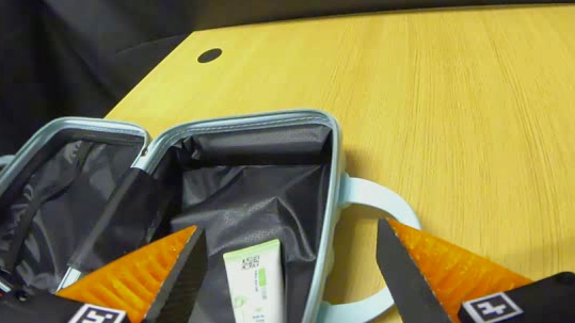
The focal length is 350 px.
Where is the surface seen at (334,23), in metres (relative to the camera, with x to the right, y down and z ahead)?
(0.097, -0.311, 0.634)

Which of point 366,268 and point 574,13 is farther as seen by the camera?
point 574,13

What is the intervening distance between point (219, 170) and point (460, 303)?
0.389 meters

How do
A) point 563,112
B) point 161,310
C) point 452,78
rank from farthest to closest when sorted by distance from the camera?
1. point 452,78
2. point 563,112
3. point 161,310

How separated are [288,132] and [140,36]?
60.8 cm

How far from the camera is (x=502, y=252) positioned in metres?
0.279

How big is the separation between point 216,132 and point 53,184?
0.953 feet

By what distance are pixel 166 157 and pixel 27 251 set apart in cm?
27.6

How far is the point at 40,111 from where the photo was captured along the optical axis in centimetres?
74.7

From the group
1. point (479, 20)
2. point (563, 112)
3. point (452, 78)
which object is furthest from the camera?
point (479, 20)

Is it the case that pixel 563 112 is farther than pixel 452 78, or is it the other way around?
pixel 452 78

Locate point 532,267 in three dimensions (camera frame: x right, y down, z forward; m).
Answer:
(0.229, 0.134, 0.255)

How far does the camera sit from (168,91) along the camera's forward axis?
636 mm

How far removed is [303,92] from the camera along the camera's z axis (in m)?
0.518

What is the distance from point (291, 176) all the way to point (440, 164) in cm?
17.1

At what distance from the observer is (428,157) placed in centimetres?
38.1

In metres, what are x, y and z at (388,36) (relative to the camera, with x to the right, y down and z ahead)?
(0.187, -0.249, 0.560)

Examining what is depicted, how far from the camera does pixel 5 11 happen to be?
1.820 feet

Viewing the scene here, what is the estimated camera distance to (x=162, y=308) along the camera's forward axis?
0.093m

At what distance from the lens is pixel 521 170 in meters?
0.326

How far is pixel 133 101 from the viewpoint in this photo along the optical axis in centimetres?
65.5

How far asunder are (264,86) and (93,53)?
58.4 centimetres

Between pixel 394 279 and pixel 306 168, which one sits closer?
pixel 394 279
